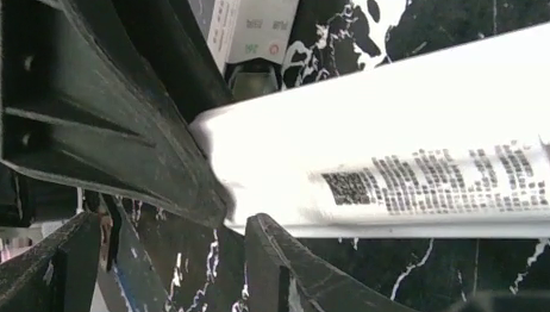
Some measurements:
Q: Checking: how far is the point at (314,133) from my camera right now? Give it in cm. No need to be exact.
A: 14 cm.
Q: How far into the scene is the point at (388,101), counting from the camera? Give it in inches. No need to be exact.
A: 5 in.
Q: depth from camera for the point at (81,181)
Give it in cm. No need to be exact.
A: 17 cm.
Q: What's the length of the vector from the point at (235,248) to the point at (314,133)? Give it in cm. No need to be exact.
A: 16 cm.
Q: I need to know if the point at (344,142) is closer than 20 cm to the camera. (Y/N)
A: Y.
